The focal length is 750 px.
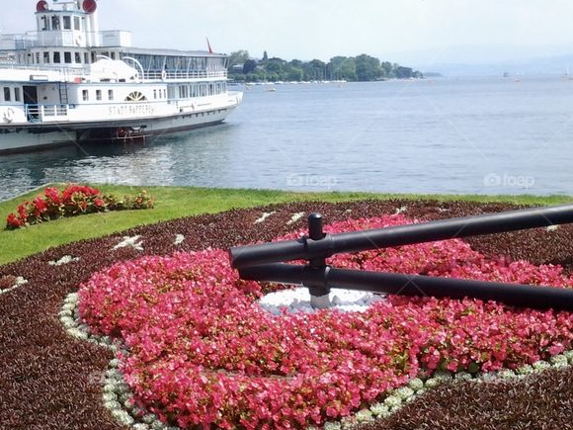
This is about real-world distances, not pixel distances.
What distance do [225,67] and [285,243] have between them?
6973cm

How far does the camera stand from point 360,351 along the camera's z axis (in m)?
7.03

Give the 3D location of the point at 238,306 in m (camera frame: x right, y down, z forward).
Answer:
(-0.53, 1.01, 8.22)

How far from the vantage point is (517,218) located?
7922 mm

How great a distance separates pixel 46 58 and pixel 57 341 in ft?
162

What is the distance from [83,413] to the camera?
21.7 feet

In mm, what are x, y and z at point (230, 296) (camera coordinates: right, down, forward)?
(-650, 947, 8704)

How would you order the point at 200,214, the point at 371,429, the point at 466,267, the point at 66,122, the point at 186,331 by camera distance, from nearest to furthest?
the point at 371,429, the point at 186,331, the point at 466,267, the point at 200,214, the point at 66,122

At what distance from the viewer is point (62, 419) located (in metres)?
6.53

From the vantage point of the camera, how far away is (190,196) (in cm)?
1686

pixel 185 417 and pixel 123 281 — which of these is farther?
pixel 123 281

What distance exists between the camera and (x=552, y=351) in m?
6.98

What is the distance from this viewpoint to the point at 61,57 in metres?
53.6

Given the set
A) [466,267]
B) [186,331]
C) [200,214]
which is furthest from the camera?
[200,214]

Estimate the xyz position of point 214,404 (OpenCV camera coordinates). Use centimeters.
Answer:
(-60, 158, 619)

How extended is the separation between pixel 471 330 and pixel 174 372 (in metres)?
2.83

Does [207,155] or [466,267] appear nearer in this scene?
[466,267]

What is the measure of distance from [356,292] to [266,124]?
235 ft

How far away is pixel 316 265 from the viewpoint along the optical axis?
8.05 metres

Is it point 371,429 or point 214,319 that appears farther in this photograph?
point 214,319

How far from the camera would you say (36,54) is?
175 feet

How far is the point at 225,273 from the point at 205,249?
2.00m

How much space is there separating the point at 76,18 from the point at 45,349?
165ft
